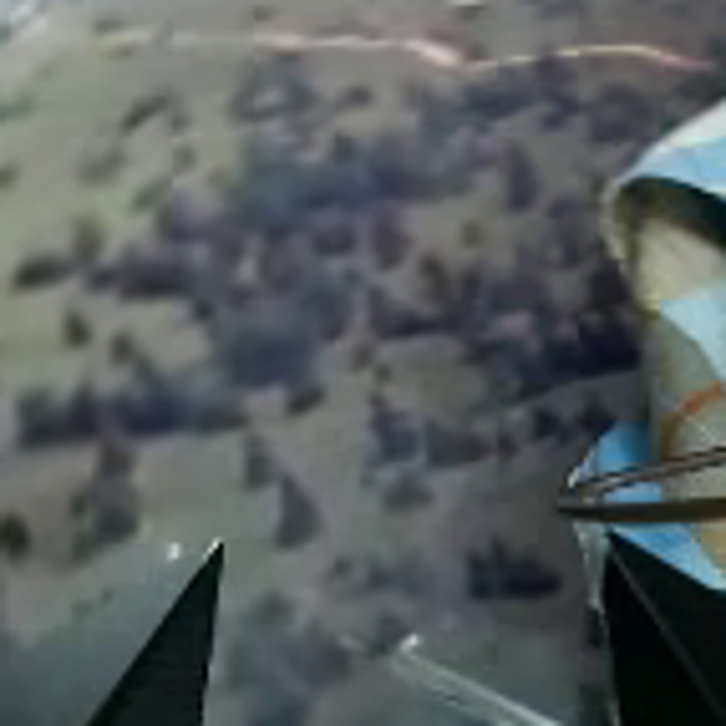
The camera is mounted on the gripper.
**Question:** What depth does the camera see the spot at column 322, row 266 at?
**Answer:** Somewhere near 0.375 metres.

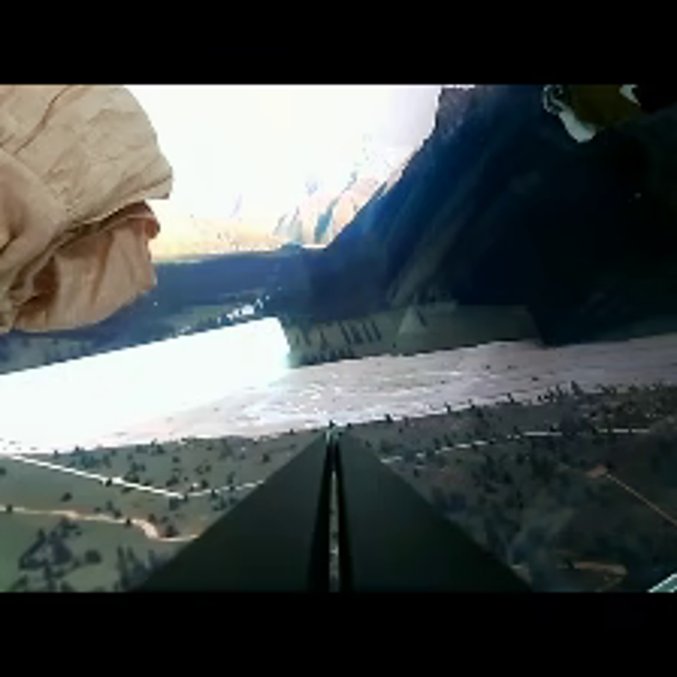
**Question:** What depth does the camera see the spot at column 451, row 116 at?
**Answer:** Somewhere near 0.892 metres.

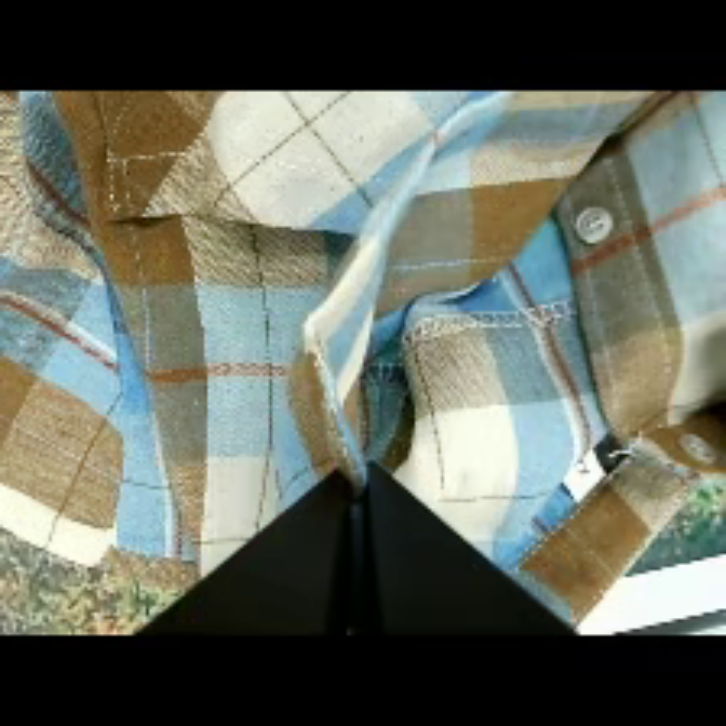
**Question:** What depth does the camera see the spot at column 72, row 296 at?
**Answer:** Somewhere near 0.286 metres.

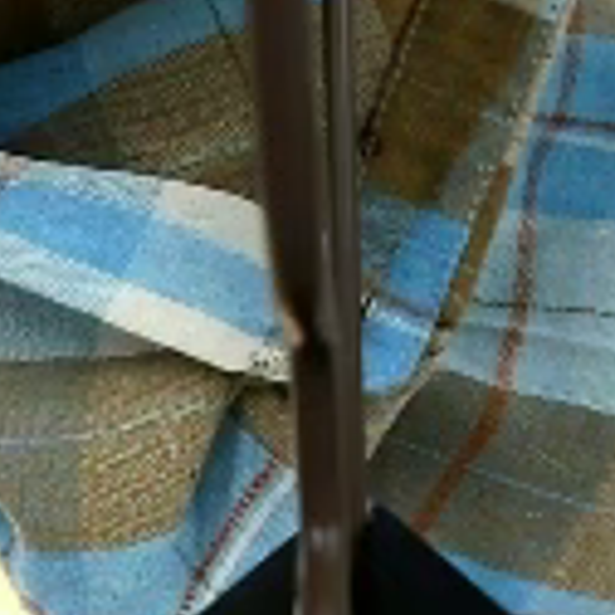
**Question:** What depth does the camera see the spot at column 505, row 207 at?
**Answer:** Somewhere near 0.279 metres.

